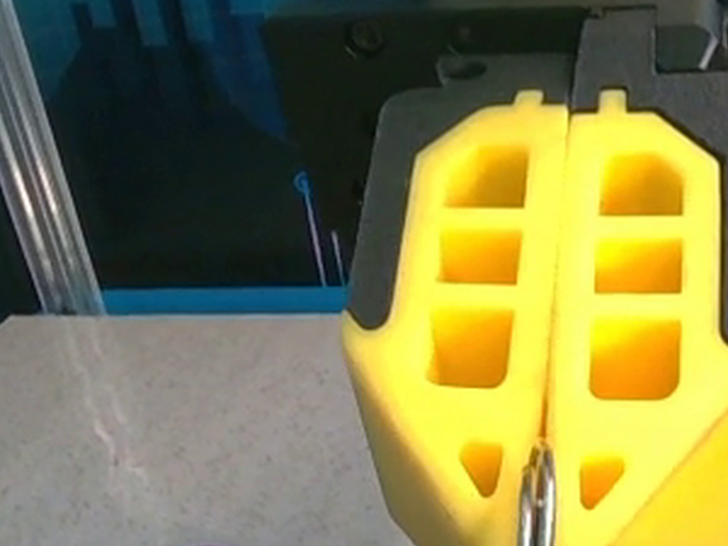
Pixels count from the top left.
How far away from the viewer does the surface at (678, 421) sit? Tell me briefly.
The surface at (678, 421) sits 9.6 centimetres from the camera.

How far away from the viewer does the surface at (544, 319) sit? Tell me briefly.
The surface at (544, 319) sits 10.7 centimetres from the camera.

How far away from the viewer does the surface at (188, 241) sit? Tell me briefly.
The surface at (188, 241) sits 89.0 centimetres from the camera.

